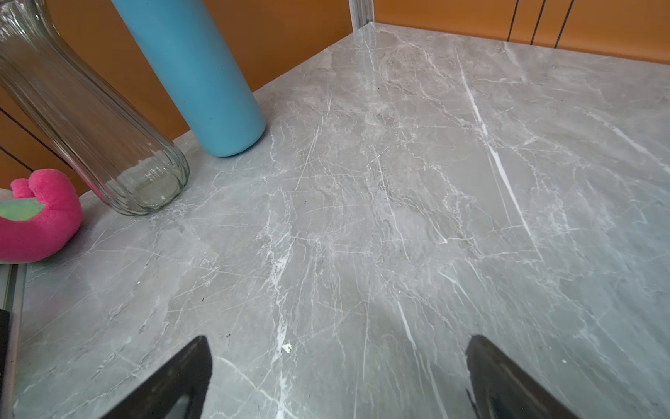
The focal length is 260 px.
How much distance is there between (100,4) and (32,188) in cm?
25.9

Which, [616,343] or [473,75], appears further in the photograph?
[473,75]

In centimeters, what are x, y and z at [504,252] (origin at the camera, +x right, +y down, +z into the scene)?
(13.7, 3.2, 21.0)

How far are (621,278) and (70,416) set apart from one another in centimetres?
42.0

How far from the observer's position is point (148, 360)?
0.728ft

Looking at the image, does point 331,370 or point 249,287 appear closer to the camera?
point 331,370

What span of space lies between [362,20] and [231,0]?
1.033ft

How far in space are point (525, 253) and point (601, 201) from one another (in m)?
0.085

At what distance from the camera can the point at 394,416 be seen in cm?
16.6

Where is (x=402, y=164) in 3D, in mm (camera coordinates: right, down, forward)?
(76, -48, 293)

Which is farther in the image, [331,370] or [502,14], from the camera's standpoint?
[502,14]

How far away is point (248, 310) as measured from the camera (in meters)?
0.228

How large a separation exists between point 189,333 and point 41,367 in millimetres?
141

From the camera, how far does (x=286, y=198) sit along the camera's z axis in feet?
0.983

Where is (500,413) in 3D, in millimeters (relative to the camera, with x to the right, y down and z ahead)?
(51, 58, 81)

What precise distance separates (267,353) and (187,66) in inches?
11.65

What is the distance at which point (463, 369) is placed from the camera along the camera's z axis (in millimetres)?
171

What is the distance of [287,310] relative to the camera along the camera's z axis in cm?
22.1

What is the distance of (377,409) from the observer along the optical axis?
0.169m

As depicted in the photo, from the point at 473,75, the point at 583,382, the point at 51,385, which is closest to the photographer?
the point at 583,382

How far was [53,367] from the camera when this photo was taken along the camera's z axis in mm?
237

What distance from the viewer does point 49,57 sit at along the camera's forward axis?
9.19 inches

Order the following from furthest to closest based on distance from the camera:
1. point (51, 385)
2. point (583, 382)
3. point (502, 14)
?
point (502, 14) > point (51, 385) > point (583, 382)
